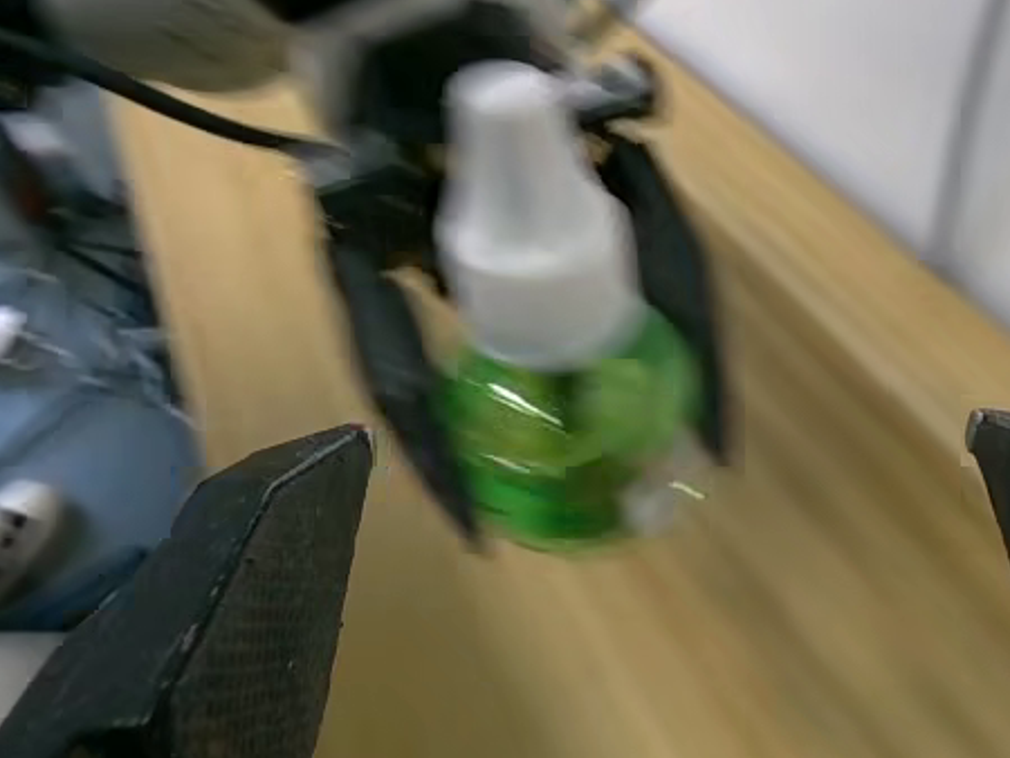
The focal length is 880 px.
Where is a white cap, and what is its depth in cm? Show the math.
Position in the image: (535, 241)
Opposite edges: (441, 249), (602, 188)
Size in the image = √((602 − 441)² + (249 − 188)²) = 172 px
Actual size ≈ 2.6 cm
Depth = focal length × actual size ÷ size in the image = 880 × 2.6 ÷ 172 = 13.3 cm
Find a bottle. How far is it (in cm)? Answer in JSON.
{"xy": [573, 386], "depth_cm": 14.4}
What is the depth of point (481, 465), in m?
0.154
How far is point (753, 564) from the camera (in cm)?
28.6
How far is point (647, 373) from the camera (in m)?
0.150
